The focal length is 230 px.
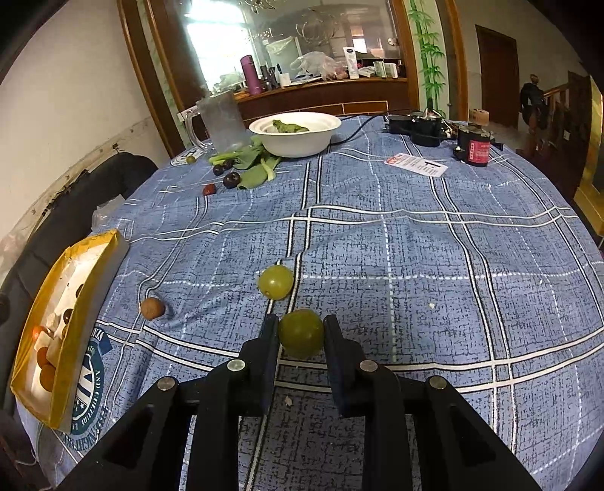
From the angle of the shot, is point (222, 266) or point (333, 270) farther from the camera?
point (222, 266)

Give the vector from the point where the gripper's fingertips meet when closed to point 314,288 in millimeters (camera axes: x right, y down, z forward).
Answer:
(11, -16, 41)

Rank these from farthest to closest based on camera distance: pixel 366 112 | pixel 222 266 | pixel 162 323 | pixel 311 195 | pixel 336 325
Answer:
pixel 366 112 > pixel 311 195 > pixel 222 266 > pixel 162 323 > pixel 336 325

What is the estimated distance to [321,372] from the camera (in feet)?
0.41

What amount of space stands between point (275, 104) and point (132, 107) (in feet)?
3.74

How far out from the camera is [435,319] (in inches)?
5.15

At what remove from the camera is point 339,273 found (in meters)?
0.17

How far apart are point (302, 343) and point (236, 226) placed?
0.17 metres

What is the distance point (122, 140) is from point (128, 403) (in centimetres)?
168.5

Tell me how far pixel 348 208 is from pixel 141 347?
0.24m

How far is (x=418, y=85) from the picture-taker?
0.73m

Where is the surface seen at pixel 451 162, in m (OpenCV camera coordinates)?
(0.229, -0.147, 0.268)

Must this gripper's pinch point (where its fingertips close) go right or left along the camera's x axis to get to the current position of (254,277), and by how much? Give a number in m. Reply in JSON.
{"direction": "left", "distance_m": 0.037}

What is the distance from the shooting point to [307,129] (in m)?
0.36

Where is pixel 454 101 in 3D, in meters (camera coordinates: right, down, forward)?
(0.751, -0.767, 0.718)

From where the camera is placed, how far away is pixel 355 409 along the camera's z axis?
0.213ft

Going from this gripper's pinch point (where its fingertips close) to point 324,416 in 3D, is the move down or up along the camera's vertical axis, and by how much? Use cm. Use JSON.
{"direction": "down", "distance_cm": 4.9}

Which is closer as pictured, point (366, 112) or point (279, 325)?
point (279, 325)

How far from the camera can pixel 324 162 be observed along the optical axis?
1.044 ft

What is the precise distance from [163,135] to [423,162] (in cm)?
157.3

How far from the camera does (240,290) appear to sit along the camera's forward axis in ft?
0.61

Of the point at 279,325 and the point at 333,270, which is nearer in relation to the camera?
the point at 279,325

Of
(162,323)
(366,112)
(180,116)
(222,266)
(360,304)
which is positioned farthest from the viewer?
(180,116)

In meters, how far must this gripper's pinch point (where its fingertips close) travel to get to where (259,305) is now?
0.05

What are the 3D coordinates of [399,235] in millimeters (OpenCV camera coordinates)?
(89, -22, 188)

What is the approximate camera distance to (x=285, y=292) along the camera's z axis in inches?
6.42

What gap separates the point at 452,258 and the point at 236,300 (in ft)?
0.58
